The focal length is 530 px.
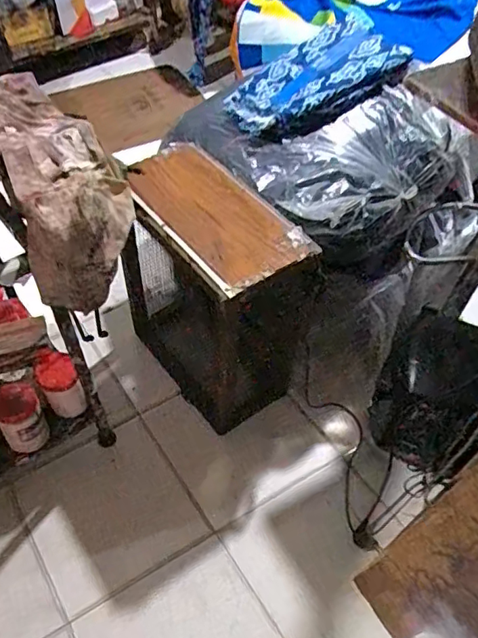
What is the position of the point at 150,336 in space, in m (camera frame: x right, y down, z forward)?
(-0.277, 0.060, 1.609)

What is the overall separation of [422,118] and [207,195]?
1.769ft

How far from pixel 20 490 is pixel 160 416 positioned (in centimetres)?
43.2

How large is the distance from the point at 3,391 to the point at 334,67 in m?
1.134

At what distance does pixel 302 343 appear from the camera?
1487 mm

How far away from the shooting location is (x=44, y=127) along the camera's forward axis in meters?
0.977

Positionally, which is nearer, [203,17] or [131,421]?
[131,421]

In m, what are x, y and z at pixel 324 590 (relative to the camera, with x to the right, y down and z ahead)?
(0.198, 0.638, 1.204)

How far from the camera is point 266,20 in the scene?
1.854 m

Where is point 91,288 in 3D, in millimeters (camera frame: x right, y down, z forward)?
(-262, -52, 911)

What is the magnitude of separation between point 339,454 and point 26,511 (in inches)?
32.85

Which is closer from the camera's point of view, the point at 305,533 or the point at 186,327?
the point at 305,533

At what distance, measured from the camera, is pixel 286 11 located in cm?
184.2

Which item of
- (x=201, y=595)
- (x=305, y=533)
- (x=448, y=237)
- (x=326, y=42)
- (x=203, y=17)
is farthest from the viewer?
(x=203, y=17)

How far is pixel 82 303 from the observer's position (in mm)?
931

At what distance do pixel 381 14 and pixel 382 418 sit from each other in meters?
1.191

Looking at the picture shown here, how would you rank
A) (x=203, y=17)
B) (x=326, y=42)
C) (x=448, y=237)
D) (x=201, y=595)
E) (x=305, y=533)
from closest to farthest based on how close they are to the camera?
(x=201, y=595)
(x=305, y=533)
(x=326, y=42)
(x=448, y=237)
(x=203, y=17)

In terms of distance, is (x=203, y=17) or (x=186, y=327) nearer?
(x=186, y=327)

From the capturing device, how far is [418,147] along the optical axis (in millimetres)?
1324

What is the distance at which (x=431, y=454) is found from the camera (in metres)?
1.273

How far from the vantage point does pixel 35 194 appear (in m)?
0.833

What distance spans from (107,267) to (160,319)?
0.708 meters

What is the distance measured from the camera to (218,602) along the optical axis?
1.156 m
